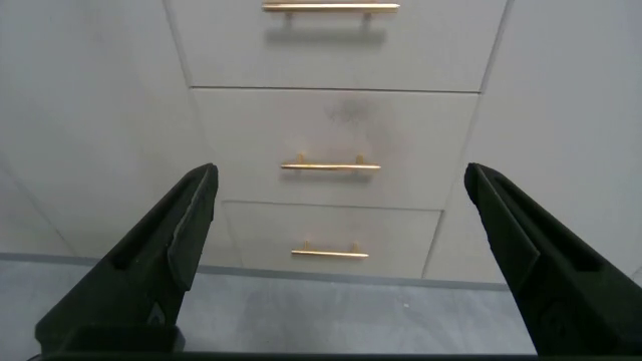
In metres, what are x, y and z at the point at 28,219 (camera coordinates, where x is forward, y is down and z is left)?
(0.636, 0.075, 0.566)

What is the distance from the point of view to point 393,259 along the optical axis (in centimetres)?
62.7

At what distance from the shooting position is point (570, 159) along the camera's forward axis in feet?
1.479

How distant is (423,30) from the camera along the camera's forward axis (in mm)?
356

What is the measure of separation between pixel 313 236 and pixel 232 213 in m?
0.150

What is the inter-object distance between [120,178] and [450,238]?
1.880 ft

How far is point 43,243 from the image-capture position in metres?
0.687

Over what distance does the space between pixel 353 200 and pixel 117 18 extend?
393 mm

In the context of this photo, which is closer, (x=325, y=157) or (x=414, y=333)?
(x=325, y=157)

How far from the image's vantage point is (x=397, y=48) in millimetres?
371

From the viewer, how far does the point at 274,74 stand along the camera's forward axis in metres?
0.402

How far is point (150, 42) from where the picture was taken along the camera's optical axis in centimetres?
38.8

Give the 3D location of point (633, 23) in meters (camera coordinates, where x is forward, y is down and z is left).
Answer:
(0.337, -0.165, -0.330)

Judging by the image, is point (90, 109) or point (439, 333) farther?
point (439, 333)

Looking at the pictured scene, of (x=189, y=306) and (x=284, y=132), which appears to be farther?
(x=189, y=306)

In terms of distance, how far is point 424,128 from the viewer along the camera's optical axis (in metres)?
0.435

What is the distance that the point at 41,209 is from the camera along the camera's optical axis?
0.612 m

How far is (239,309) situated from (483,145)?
59.0 cm

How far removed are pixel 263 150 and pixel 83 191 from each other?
0.346m

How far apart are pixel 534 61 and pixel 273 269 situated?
21.94 inches

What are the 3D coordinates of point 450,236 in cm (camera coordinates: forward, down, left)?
(57.2, 9.7, -23.4)
